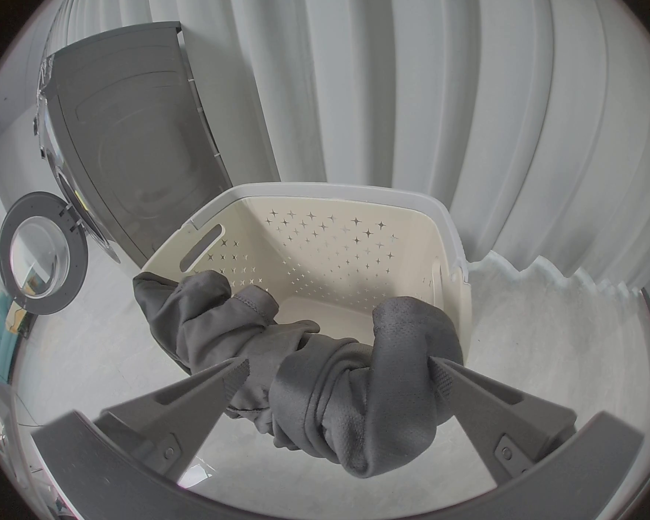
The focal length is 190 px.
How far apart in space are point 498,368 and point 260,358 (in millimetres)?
545

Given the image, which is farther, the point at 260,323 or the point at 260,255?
the point at 260,255

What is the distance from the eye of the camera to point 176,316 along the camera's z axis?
16.0cm

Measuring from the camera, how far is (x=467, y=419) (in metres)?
0.053

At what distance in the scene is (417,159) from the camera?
15.41 inches

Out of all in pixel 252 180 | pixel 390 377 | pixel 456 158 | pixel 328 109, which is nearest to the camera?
pixel 390 377

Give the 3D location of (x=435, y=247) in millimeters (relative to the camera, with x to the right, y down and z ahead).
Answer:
(133, -15, 211)

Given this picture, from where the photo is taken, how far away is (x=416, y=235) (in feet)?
0.830

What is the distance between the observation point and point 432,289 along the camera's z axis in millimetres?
208

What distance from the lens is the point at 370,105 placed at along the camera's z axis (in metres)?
0.342

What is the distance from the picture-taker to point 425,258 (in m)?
0.242

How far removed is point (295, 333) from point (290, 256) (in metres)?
0.298

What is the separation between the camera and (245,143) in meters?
0.540

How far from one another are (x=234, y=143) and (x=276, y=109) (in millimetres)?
204

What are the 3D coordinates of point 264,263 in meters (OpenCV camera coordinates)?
(-0.144, 0.008, 0.446)

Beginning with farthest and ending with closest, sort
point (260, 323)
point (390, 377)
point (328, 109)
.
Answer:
point (328, 109)
point (260, 323)
point (390, 377)

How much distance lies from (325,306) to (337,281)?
120mm

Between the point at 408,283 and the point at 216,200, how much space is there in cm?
37.3

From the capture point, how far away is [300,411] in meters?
0.095

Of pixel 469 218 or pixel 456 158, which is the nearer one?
pixel 456 158

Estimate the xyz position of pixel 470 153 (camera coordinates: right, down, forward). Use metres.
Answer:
(0.324, -0.242, 0.330)

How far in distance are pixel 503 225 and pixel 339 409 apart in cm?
61.5
